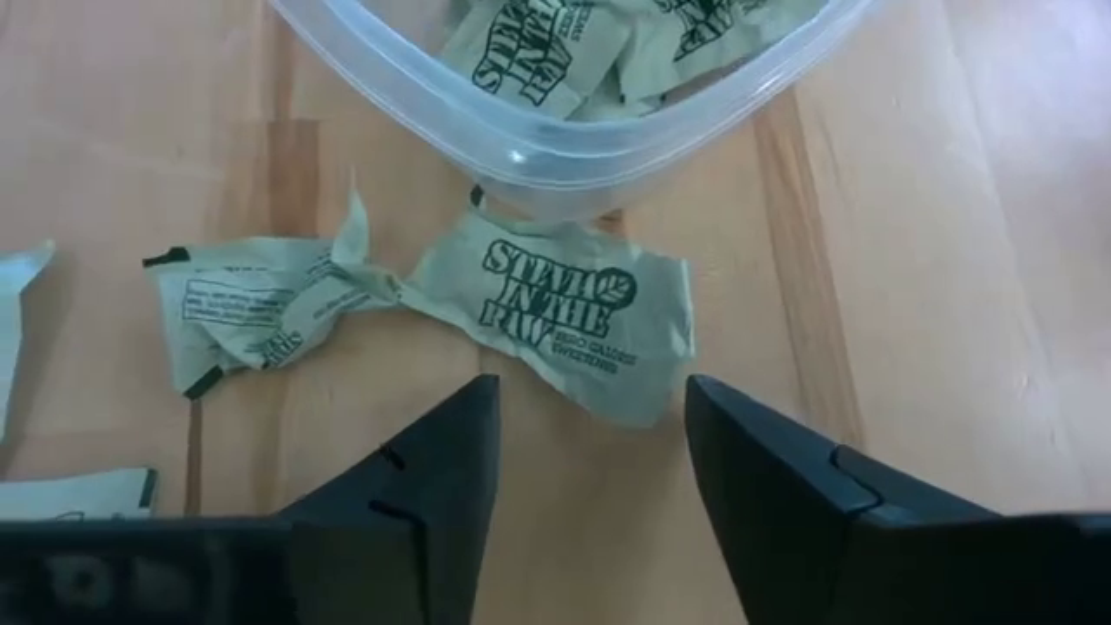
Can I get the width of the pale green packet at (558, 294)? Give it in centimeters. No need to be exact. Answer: 3 cm.
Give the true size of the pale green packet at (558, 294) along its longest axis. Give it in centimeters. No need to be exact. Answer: 5 cm.
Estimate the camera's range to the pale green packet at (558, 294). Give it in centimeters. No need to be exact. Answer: 11 cm.
